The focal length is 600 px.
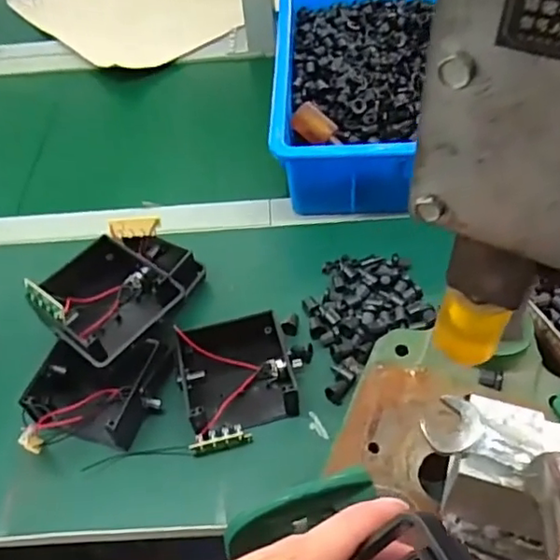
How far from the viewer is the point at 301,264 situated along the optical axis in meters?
0.585

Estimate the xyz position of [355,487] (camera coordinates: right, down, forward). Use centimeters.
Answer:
(5.0, 13.8, 39.8)

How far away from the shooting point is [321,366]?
1.670 ft

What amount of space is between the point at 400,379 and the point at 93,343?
0.770 ft

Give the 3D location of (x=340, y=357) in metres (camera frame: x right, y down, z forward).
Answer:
(0.051, 0.066, 0.508)

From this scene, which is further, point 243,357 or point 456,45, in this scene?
point 243,357

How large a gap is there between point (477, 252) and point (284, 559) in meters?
0.131

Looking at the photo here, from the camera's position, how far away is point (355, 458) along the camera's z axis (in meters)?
0.416

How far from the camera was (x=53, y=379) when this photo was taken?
1.603 feet

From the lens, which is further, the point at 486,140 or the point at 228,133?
the point at 228,133

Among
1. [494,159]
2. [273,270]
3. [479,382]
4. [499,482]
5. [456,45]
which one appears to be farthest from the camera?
[273,270]

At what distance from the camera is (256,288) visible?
566mm

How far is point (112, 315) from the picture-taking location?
0.502 meters

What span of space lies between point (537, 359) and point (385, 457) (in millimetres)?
147

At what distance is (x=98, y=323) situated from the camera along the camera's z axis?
49.5 centimetres

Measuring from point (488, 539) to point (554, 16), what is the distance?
31.6 centimetres

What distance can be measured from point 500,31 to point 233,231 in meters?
0.469

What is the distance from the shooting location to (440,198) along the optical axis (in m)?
0.216

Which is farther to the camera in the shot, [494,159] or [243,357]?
[243,357]

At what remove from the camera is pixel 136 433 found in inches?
18.95

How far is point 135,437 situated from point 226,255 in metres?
0.201

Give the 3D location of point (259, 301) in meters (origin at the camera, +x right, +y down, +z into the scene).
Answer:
(-0.019, 0.020, 0.552)

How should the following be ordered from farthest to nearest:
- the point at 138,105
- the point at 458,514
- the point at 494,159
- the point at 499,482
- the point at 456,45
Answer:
the point at 138,105, the point at 458,514, the point at 499,482, the point at 494,159, the point at 456,45
